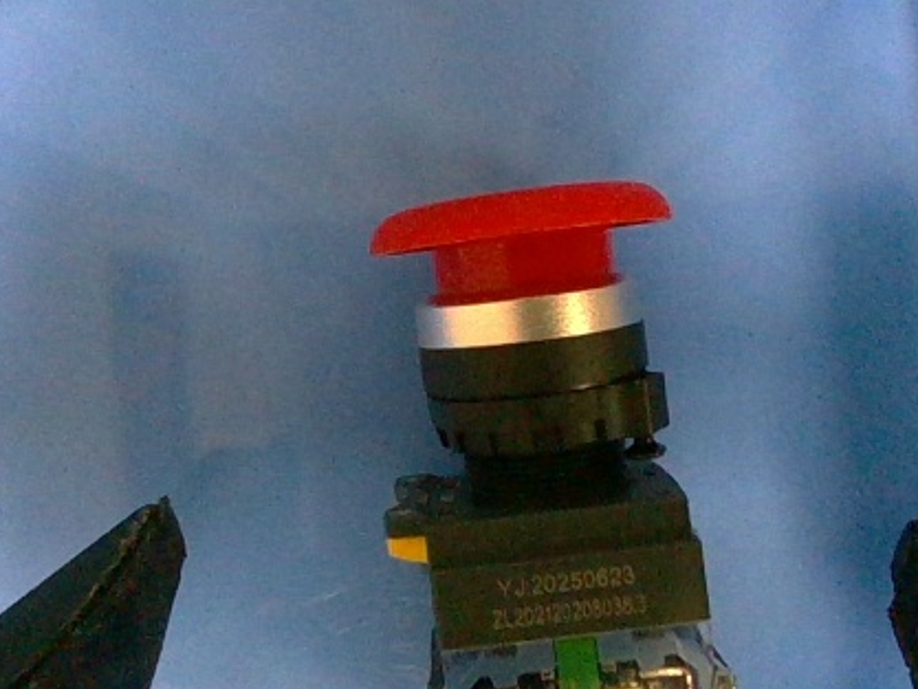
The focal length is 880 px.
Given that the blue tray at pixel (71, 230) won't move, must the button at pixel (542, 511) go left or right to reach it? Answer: Left.
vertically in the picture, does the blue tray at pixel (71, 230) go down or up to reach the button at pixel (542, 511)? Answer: Down.
